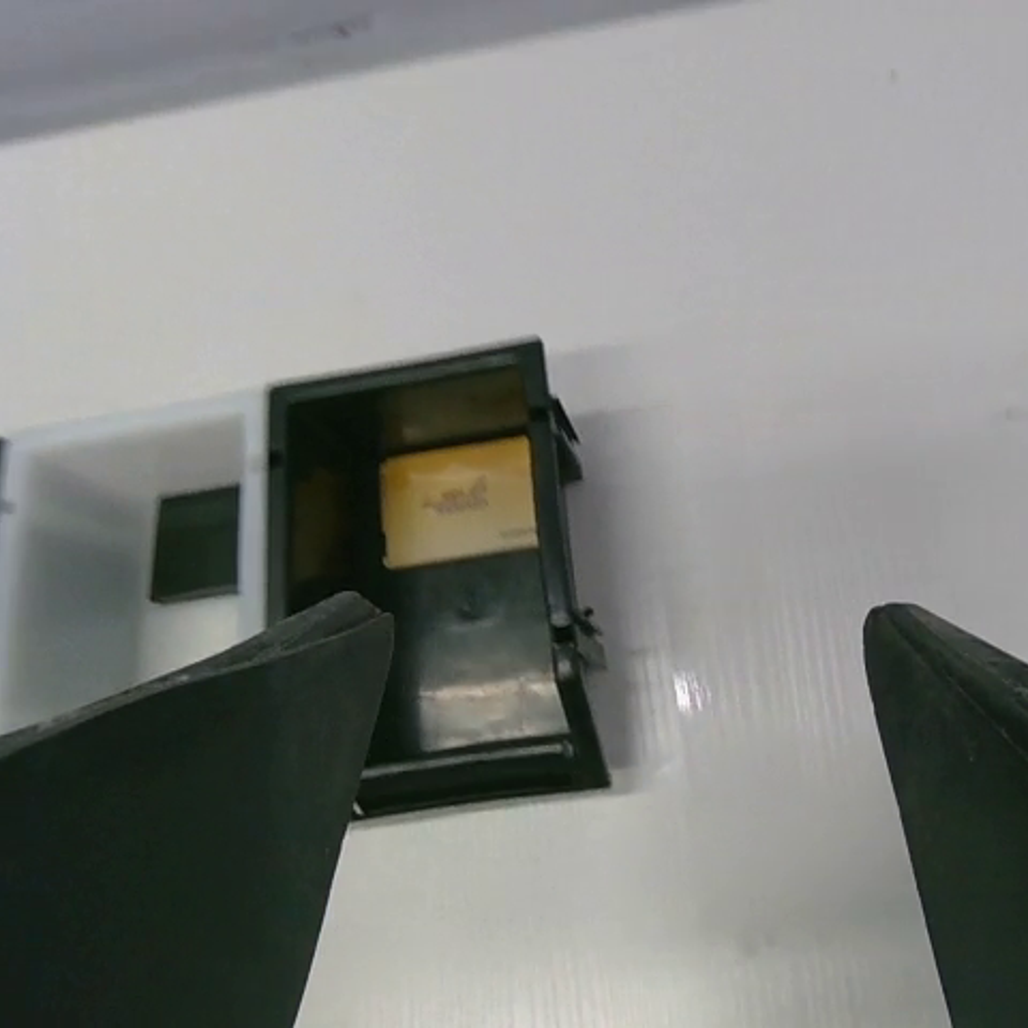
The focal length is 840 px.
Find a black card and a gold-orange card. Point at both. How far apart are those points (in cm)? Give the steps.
Black card: pixel (200, 542), depth ≈ 41.1 cm
Gold-orange card: pixel (461, 500), depth ≈ 40.0 cm
Offset in the image plane ≈ 13.3 cm
Depth offset = 41.1 − 40.0 = 1.1 cm
Distance = √(offset in the image plane² + depth offset²) = √(13.3² + 1.1²) = 13.3 cm
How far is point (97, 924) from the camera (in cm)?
7.0
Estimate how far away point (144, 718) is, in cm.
8.5
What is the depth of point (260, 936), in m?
0.100
